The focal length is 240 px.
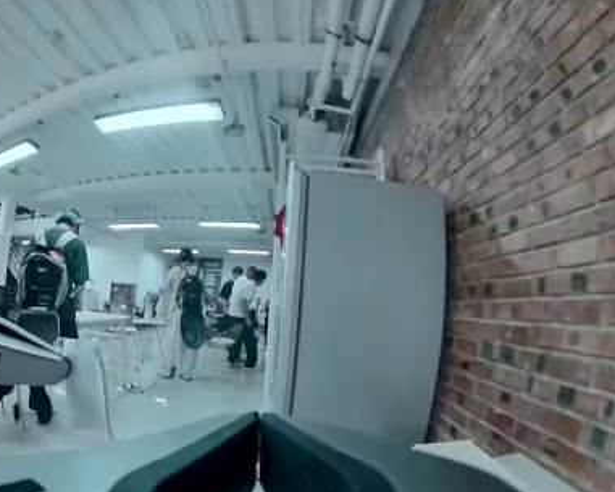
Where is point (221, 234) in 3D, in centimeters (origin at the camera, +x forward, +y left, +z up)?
(386.1, 139.0, 21.5)

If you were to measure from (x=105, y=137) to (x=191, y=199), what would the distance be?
64.46 inches

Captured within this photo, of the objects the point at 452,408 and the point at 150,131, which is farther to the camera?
the point at 150,131

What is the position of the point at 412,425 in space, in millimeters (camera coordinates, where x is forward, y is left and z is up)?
(675, -384, -581)

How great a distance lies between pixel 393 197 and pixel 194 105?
1.721 metres

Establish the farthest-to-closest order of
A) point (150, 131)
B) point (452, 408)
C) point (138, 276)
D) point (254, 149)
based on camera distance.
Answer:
point (138, 276) → point (254, 149) → point (150, 131) → point (452, 408)

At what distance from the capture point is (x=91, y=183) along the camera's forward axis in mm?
3192

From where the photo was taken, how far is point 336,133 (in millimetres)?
2209

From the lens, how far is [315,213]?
2.546 feet

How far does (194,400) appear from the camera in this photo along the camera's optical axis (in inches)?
75.08

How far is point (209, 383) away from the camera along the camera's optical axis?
245.8 cm

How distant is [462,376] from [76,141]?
4.150 m

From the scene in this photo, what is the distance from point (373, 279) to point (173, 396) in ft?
7.812

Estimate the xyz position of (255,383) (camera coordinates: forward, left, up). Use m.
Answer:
(2.686, 0.612, -1.716)

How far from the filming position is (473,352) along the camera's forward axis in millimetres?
671

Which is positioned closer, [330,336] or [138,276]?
[330,336]

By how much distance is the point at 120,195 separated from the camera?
3543 mm

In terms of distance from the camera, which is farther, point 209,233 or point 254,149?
point 209,233

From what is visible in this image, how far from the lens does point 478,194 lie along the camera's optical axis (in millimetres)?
772

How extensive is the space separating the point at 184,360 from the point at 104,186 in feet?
10.465

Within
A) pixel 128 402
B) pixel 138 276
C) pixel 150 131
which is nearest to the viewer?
pixel 128 402

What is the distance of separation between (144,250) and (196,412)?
9.898ft

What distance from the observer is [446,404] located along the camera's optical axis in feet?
2.349
